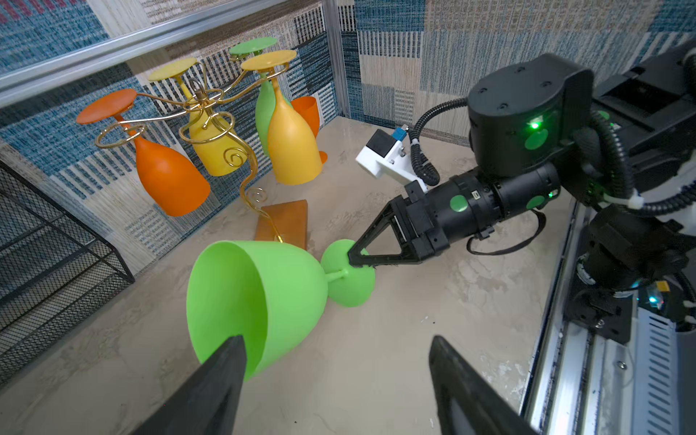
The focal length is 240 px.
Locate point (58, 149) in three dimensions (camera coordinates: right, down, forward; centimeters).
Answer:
(-49.2, -10.2, 43.4)

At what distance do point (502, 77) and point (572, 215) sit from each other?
1.556ft

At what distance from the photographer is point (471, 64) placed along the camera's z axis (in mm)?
606

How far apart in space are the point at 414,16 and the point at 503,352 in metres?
0.712

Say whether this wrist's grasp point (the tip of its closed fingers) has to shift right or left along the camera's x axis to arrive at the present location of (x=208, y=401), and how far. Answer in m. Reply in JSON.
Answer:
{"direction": "left", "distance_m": 0.033}

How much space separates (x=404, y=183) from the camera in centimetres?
27.7

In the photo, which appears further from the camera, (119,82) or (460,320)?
(119,82)

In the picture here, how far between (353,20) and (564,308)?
0.819 metres

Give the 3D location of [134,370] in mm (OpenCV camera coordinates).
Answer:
(-355, 268, 434)

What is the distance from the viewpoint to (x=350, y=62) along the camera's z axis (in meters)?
0.831

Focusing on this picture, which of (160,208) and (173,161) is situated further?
(160,208)

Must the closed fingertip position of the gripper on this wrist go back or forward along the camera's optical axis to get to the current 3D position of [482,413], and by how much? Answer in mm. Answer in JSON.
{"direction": "back", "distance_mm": 28}

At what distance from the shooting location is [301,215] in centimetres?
58.2

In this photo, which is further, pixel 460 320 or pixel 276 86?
pixel 460 320

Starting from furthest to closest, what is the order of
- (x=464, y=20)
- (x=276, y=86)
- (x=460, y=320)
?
(x=464, y=20)
(x=460, y=320)
(x=276, y=86)

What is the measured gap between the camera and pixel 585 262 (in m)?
0.380

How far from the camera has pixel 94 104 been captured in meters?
0.327

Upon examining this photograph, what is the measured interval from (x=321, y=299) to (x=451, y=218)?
13.8 centimetres

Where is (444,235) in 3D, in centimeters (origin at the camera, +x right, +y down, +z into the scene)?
(9.6, 2.0, 21.2)

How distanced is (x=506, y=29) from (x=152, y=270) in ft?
3.115

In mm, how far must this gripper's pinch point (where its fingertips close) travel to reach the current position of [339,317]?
363

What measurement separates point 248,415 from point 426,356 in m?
0.280

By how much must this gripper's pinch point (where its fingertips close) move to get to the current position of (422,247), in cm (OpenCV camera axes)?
(8.0, -2.0, 12.4)

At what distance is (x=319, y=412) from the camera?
35.1 cm

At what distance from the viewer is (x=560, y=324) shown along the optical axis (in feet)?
1.222

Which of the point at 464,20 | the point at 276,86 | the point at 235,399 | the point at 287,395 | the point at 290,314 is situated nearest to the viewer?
the point at 235,399

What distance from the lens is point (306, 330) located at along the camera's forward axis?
187 mm
